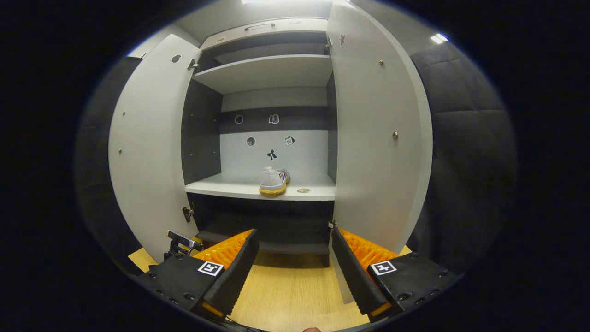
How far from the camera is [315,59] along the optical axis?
33.0cm

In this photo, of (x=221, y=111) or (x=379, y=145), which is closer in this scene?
(x=379, y=145)

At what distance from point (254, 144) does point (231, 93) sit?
0.316 m

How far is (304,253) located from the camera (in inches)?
14.11

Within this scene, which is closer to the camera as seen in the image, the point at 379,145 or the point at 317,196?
the point at 379,145

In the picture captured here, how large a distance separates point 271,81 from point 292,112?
0.185 meters

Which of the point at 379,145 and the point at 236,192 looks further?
the point at 236,192

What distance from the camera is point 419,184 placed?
89mm

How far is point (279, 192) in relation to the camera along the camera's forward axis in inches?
14.58

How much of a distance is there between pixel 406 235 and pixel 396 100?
0.150 m

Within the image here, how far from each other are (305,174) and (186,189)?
0.490 metres

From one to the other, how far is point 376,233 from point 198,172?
1.945ft

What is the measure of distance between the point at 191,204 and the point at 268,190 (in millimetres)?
314

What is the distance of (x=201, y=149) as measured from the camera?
0.491 m

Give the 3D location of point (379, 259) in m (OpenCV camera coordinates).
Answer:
(0.060, 0.073, 0.074)

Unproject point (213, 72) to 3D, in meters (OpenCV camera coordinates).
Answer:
(-0.286, -0.381, 0.341)

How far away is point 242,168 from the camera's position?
2.145ft

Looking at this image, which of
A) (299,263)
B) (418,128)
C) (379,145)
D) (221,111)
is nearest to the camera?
(418,128)

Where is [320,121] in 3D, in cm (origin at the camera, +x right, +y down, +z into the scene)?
(10.6, -23.3, 60.6)

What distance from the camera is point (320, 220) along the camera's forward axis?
21.54 inches

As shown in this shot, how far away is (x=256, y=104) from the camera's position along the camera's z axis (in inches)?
23.36

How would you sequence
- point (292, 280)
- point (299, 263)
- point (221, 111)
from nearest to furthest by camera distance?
point (292, 280) < point (299, 263) < point (221, 111)

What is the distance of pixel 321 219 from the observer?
1.806ft
